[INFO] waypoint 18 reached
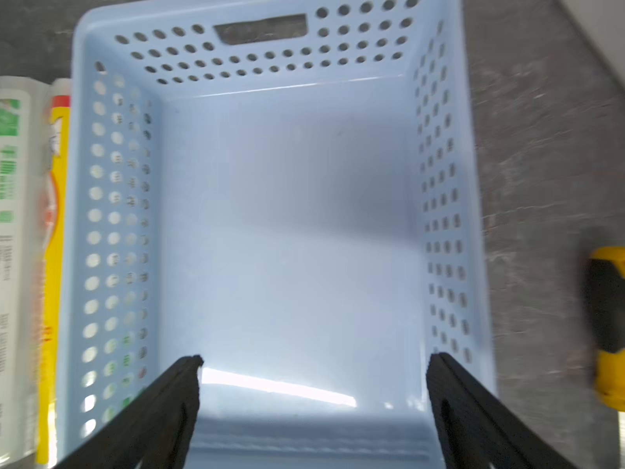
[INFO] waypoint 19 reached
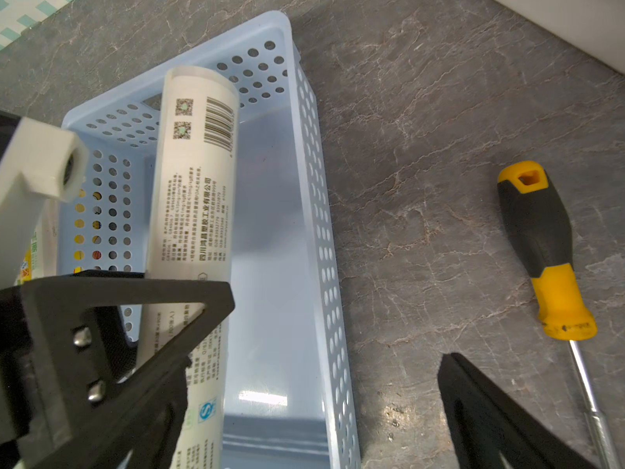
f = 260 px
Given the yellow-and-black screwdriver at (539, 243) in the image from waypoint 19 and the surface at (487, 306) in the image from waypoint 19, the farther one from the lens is the surface at (487, 306) in the image from waypoint 19.
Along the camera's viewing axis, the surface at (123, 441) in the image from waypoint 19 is 6.7 centimetres out.
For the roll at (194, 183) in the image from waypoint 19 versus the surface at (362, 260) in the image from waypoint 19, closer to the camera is the roll at (194, 183) in the image from waypoint 19.
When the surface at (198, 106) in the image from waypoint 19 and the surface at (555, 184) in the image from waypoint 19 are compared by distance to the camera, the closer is the surface at (198, 106) in the image from waypoint 19.
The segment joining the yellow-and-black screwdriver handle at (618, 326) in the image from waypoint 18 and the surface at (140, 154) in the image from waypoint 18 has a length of 38.5 centimetres.
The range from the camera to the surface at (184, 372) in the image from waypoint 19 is 9.6 centimetres.
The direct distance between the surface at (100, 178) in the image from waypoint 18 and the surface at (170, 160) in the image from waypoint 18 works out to 7.2 centimetres.
